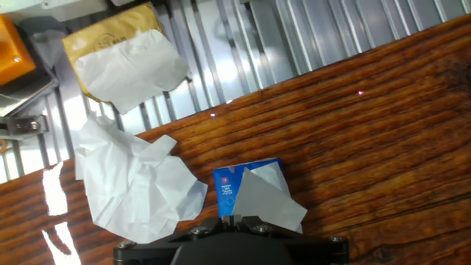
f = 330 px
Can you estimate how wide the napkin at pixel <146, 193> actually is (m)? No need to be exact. About 0.13 m
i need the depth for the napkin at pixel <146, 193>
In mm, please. About 449 mm
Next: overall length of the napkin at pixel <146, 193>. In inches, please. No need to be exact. About 8 in
